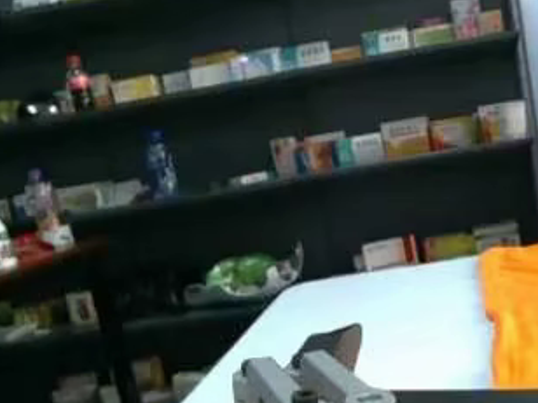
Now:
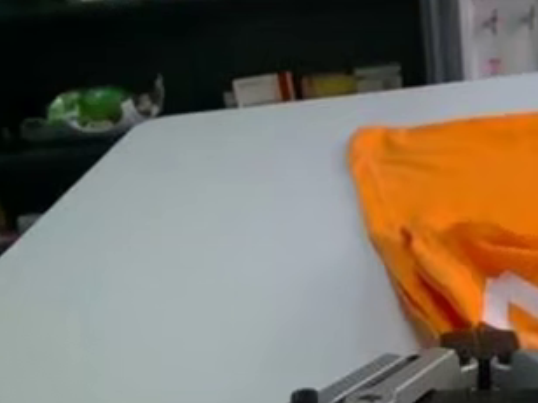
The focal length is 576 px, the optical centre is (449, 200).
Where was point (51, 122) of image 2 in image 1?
[209, 288]
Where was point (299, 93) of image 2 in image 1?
[422, 254]
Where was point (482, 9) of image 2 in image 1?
out of view
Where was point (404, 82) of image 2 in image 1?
[522, 240]
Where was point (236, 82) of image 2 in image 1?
[365, 247]
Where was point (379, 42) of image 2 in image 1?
[496, 203]
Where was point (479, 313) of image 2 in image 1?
out of view
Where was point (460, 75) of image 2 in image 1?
out of view
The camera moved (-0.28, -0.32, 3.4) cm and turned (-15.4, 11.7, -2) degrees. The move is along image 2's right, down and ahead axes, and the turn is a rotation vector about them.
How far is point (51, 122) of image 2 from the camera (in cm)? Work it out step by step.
Same point in image 1: (209, 288)
Lens distortion: small
Without the rotation = (209, 288) rotated by (15.4, -11.7, 2) degrees = (56, 121)
Parallax in x = 56 - 51 = 5 px, too small to triangulate
Depth by eye ≈ 157.9 cm
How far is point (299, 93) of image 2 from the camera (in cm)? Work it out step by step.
Same point in image 1: (422, 254)
Lens distortion: small
Without the rotation = (422, 254) rotated by (15.4, -11.7, 2) degrees = (300, 94)
Parallax in x = 300 - 299 = 1 px, too small to triangulate
Depth by eye ≈ 185.4 cm
